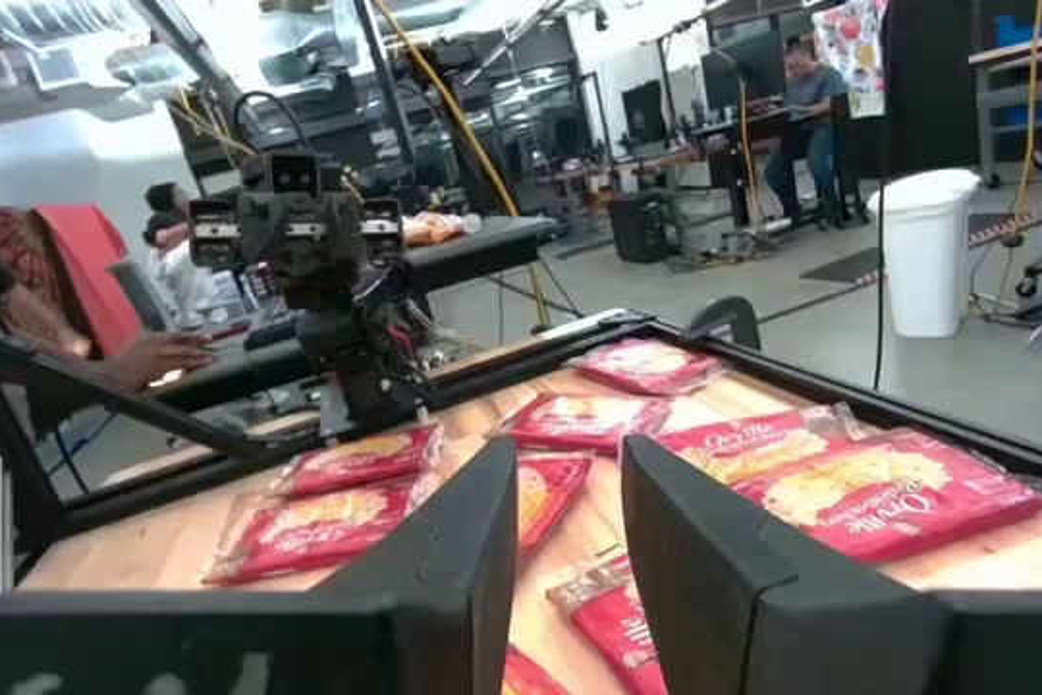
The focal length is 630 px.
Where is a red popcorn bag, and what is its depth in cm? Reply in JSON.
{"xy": [373, 460], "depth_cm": 63.9}
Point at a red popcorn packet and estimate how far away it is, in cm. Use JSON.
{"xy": [896, 495], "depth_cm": 37.9}
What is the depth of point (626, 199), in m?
4.93
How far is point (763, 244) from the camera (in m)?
4.67
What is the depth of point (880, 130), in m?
3.68
